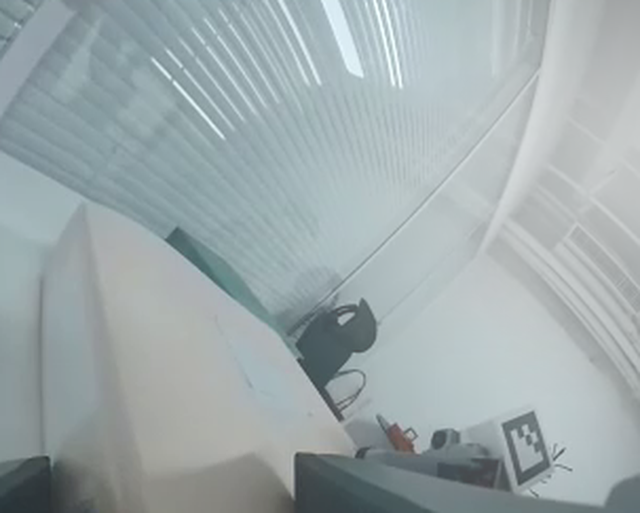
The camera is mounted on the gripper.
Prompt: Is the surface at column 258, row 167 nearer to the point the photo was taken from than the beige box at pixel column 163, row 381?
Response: no

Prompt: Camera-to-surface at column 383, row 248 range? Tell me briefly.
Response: Maybe 1.219 m.

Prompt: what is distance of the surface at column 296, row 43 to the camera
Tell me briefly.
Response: About 0.456 m.

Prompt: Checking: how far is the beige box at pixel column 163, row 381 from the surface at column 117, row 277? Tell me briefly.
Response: Approximately 0.044 m.

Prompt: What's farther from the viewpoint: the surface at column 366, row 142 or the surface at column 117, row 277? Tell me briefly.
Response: The surface at column 366, row 142 is deeper.

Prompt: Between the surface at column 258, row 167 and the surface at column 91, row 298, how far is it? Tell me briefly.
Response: ~0.501 m

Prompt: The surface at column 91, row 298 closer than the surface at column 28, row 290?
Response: yes

